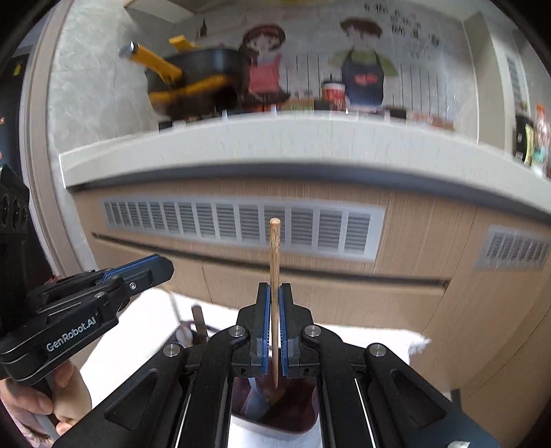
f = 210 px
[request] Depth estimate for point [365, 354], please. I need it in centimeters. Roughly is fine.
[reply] 7 centimetres or so.
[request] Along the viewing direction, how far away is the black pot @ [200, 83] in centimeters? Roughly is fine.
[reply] Approximately 38 centimetres.
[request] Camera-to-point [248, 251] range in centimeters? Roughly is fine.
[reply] About 33 centimetres from the camera.
